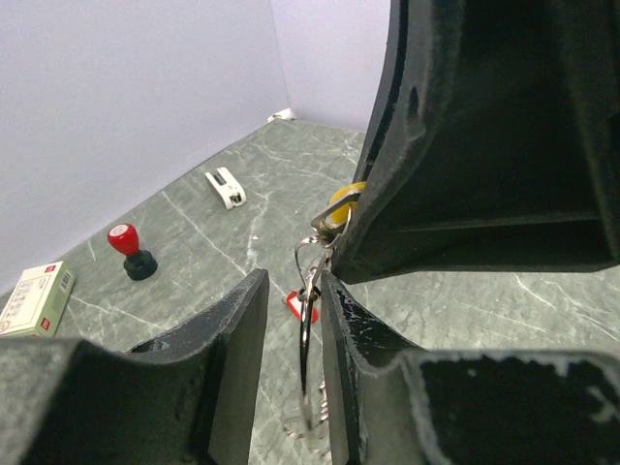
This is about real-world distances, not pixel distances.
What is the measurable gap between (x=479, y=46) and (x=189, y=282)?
48.9 centimetres

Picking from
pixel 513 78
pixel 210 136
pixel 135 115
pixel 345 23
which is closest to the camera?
pixel 513 78

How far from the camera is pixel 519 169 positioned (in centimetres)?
8.3

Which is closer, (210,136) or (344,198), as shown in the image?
(344,198)

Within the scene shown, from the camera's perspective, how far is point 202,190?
2.210 feet

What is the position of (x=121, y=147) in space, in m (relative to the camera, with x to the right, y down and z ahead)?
(-0.318, -0.148, 0.639)

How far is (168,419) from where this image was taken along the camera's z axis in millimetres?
56

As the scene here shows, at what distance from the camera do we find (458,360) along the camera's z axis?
33 mm

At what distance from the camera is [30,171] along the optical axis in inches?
21.51

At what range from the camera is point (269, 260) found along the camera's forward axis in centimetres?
50.9

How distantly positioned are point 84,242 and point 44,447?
697 mm

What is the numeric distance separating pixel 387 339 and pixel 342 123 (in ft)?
2.668

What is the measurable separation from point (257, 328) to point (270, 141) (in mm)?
699

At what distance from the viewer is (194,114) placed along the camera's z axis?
72.8 centimetres

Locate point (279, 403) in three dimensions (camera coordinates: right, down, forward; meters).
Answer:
(-0.028, 0.158, 0.356)

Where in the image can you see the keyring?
(306, 338)

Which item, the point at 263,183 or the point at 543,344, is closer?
the point at 543,344

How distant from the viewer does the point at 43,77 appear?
52.0 cm
